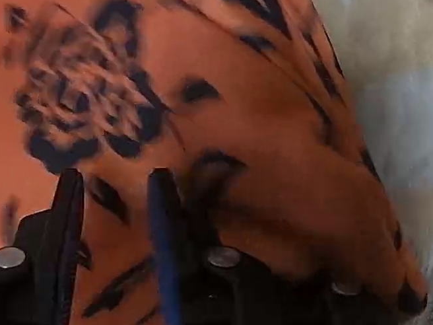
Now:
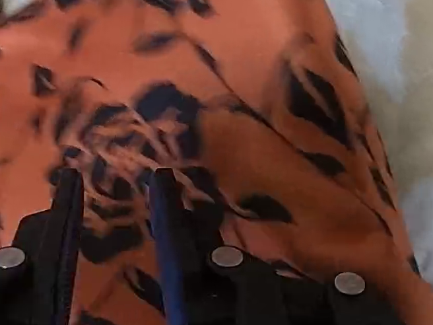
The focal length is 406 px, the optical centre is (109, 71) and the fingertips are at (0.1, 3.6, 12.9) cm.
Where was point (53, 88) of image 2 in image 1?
[24, 22]
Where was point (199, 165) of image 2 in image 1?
[144, 69]
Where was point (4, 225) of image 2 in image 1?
out of view
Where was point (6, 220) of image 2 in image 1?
out of view
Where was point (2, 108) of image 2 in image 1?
out of view
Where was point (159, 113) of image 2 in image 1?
[109, 23]
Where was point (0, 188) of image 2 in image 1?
out of view
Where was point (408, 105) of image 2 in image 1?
[358, 8]
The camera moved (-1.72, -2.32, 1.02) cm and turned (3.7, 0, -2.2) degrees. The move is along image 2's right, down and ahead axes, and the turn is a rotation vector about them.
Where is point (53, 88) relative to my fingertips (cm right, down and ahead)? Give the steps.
Same point in image 1: (24, 22)
Lens distortion: small
Without the rotation = (24, 22) rotated by (-3.7, 0, 2.2) degrees = (26, 45)
Shift in y = 45 - 88 = -43 px
Pixels from centre = 45 - 71 = -26 px
Depth = (focal length * move down - pixels from centre * move ahead) / shift = (406 * (-2.32) - (-26) * 1.02) / (-43) = (-941.92 - (-26.52)) / (-43) = -915.4 / (-43) = 21.3 cm
Right of the camera = (x - centre x) * depth / focal length = (53 - 109) * 21.3 / 406 = -2.9 cm
Down from the camera = (y - centre y) * depth / focal length = (88 - 71) * 21.3 / 406 = 0.9 cm
From the fingertips = (right, down, depth) - fingertips = (-2.9, 0.9, 21.3) - (0.1, 3.6, 12.9) = (-3.0, -2.7, 8.4) cm
Is that point where the fingertips would close? no
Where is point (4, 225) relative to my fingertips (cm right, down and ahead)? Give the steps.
Same point in image 1: out of view, so can't triangulate
Estimated depth ≈ 17.7 cm
Right of the camera ≈ -4.9 cm
Down from the camera ≈ 7.2 cm
From the fingertips = (right, down, depth) - fingertips = (-4.9, 7.2, 17.7) - (0.1, 3.6, 12.9) = (-5.0, 3.6, 4.8) cm
Is that point where the fingertips would close? no
